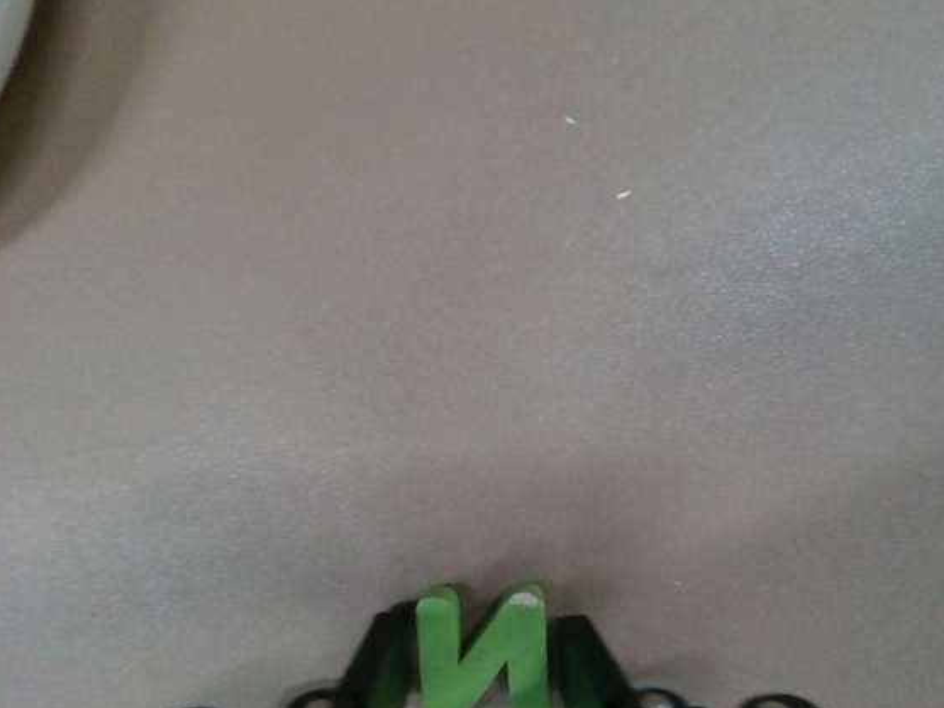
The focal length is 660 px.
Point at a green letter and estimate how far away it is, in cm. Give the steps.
Position in the image: (512, 641)
Edges: (418, 662), (547, 655)
Size in the image = sqrt((547 - 418)**2 + (662 - 655)**2) = 129 px
Physical size ~ 2.9 cm
Depth = focal length * physical size / size in the image = 660 * 2.9 / 129 = 14.8 cm
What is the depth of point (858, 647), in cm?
15.0
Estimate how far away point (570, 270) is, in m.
0.155
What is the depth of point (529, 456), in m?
0.155
